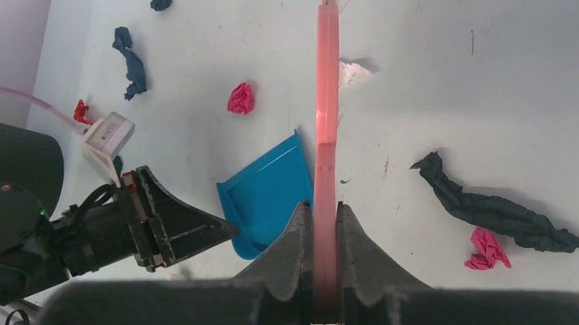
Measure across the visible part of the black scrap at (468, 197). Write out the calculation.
True size ≈ 13.4 cm
Edge pixels: (413, 165), (560, 251)
Size in pixels = √((560 - 413)² + (251 - 165)²) = 170 px
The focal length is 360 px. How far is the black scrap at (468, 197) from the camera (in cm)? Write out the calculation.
Distance from the camera = focal length × true size / size in pixels = 360 × 13.4 / 170 = 28.4 cm
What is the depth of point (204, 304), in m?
0.03
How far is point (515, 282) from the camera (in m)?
0.29
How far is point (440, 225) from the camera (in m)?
0.32
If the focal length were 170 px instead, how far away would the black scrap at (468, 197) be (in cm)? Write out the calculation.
Distance from the camera = focal length × true size / size in pixels = 170 × 13.4 / 170 = 13.4 cm
